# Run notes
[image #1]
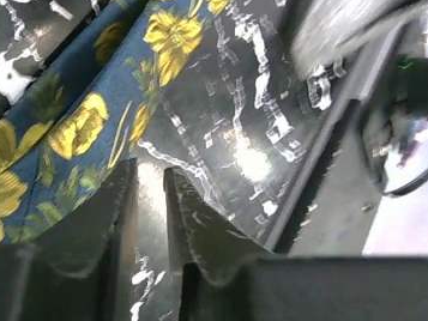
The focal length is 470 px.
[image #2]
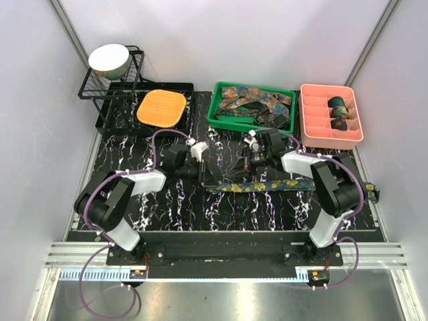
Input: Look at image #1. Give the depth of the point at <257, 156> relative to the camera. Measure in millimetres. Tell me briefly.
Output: The depth is 306 mm.
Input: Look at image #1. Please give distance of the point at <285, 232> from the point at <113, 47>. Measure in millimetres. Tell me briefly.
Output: Just about 208 mm.
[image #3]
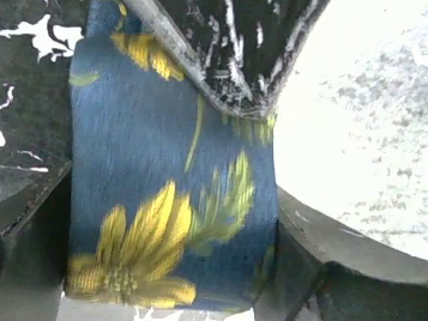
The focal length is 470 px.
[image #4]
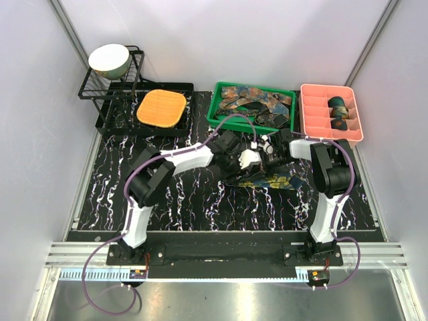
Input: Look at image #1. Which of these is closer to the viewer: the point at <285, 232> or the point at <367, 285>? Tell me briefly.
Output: Going with the point at <367, 285>.
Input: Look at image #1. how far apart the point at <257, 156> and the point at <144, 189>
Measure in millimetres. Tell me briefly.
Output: Roughly 102 mm in a straight line.
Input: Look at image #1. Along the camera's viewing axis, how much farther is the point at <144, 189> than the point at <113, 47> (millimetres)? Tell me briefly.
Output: Depth difference is 35 mm.
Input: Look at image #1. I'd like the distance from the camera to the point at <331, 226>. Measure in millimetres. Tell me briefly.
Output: Depth: 405 mm.
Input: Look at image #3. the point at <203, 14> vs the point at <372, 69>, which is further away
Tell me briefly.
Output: The point at <372, 69> is the farther one.
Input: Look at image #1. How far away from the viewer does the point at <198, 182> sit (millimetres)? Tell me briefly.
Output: Around 260 mm.
